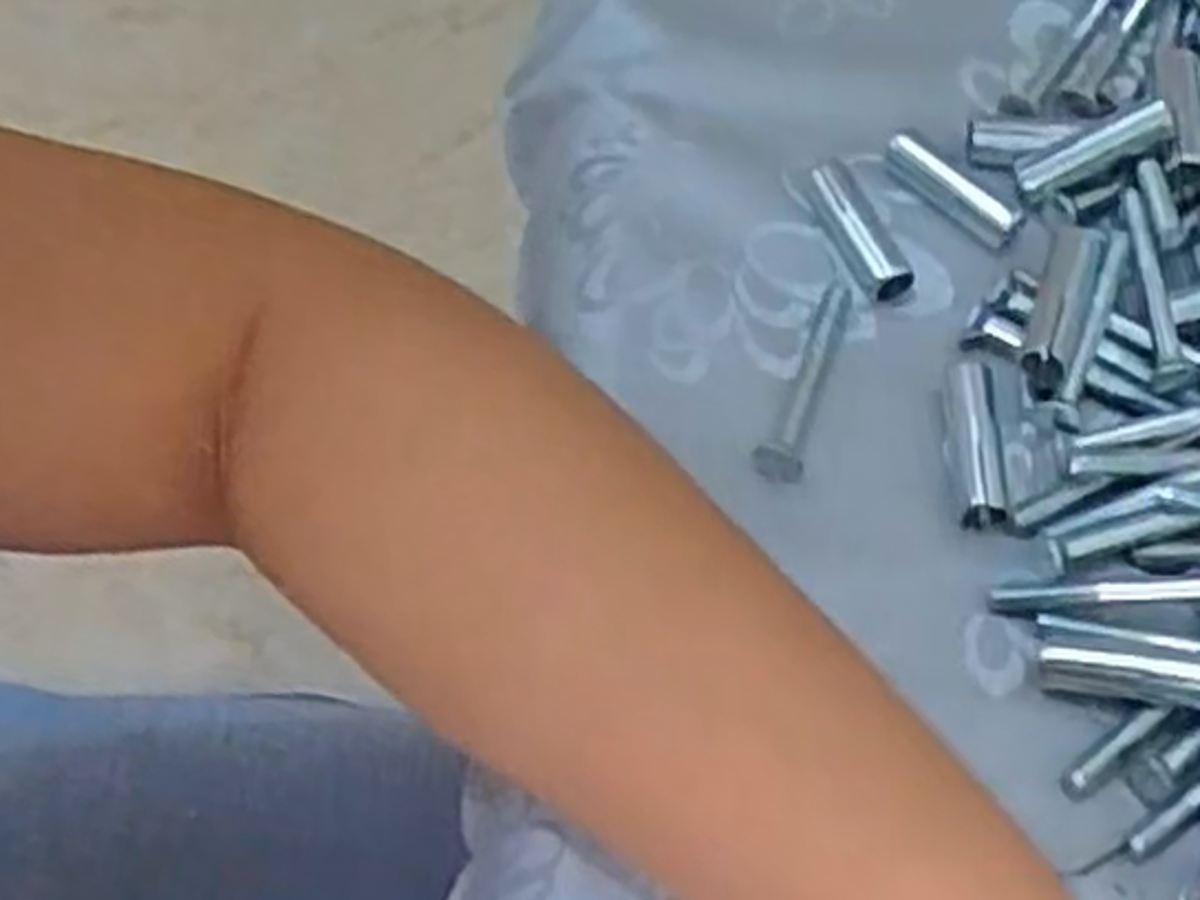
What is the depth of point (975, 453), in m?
0.351
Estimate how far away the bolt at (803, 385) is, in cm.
36.2
